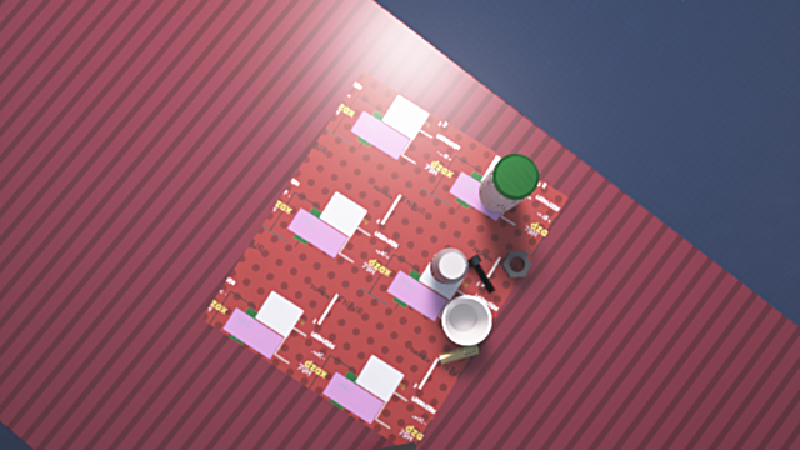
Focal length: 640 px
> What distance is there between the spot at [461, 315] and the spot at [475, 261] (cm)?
~7.2 centimetres
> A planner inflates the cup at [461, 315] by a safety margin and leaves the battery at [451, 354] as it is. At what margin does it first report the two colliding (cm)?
~1.3 centimetres
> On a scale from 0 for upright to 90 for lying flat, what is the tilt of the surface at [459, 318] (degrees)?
~90°
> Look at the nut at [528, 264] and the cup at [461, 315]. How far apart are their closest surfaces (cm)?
~5.5 centimetres
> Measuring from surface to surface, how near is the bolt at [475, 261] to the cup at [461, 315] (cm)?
~2.2 centimetres
